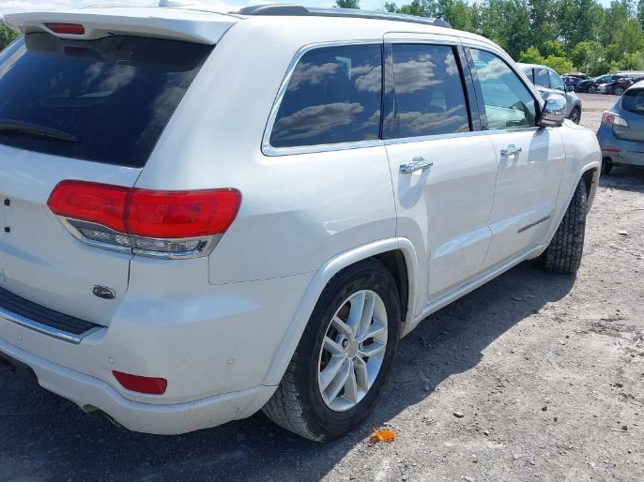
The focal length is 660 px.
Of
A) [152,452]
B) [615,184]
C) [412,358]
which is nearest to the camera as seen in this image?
[152,452]

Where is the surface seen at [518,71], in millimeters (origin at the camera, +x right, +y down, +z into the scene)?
(1326, -1144, 4565)

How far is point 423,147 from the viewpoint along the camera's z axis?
3352 mm

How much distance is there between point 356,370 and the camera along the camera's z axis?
321 cm

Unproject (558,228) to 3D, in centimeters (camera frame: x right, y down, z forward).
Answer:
(187, -10, 535)

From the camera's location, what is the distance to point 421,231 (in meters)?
3.29

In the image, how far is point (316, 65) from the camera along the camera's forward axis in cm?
284

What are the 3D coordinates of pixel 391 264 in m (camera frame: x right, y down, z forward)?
(0.34, 0.12, 3.29)

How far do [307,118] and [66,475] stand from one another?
1853 millimetres

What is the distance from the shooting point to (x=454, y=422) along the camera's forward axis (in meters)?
3.42

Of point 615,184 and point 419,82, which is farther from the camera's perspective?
point 615,184

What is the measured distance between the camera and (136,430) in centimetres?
244

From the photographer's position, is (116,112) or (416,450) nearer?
(116,112)

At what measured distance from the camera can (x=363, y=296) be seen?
3068 millimetres

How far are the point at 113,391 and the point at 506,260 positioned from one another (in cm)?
296

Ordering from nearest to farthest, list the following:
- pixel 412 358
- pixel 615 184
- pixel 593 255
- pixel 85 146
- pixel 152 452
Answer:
pixel 85 146 → pixel 152 452 → pixel 412 358 → pixel 593 255 → pixel 615 184

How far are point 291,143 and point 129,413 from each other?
1.19m

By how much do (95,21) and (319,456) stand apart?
211 centimetres

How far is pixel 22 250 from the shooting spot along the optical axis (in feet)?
8.26

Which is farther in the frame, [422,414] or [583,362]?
[583,362]

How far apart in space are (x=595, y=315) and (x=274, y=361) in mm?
3187

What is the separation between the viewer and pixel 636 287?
5541 millimetres

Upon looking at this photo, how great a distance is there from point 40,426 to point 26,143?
4.74 ft
